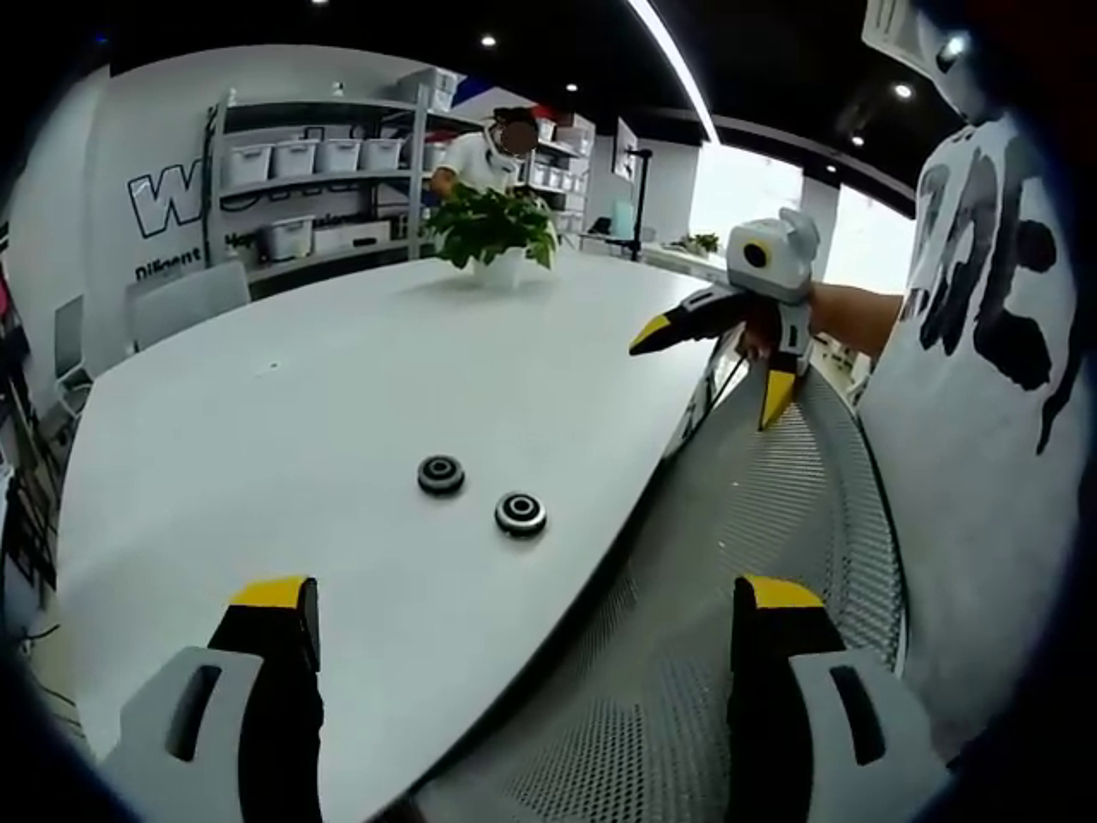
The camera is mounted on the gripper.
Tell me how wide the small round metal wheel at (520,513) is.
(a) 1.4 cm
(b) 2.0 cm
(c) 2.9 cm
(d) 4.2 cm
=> (d) 4.2 cm
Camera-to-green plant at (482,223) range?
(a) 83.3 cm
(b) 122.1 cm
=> (a) 83.3 cm
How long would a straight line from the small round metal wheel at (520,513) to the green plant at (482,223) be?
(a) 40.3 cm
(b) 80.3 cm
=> (b) 80.3 cm
